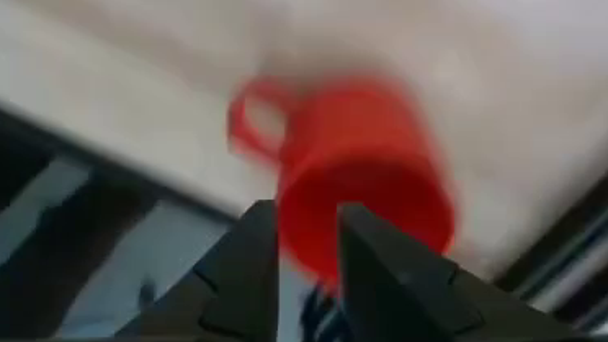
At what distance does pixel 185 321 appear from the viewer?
0.200 ft

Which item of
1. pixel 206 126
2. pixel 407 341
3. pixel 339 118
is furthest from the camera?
pixel 206 126

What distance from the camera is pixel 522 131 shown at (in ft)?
1.127

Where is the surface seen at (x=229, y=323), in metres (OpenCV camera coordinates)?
(-0.009, 0.017, 0.061)

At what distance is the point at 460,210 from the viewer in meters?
0.381

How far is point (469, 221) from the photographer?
0.387 metres

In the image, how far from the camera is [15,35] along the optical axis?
301 millimetres

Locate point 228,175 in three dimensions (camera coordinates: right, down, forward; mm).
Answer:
(-51, 3, 357)

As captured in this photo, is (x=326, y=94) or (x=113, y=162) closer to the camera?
(x=326, y=94)

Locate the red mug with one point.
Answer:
[362,175]

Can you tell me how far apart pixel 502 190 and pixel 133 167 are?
9.87 inches

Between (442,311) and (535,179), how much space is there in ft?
1.075

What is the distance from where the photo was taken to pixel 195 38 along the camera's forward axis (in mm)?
301

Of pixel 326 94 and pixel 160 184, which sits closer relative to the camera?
pixel 326 94

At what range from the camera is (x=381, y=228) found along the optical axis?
0.094 metres

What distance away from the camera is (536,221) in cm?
38.7

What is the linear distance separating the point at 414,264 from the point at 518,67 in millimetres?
271

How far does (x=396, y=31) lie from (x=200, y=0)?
112 millimetres
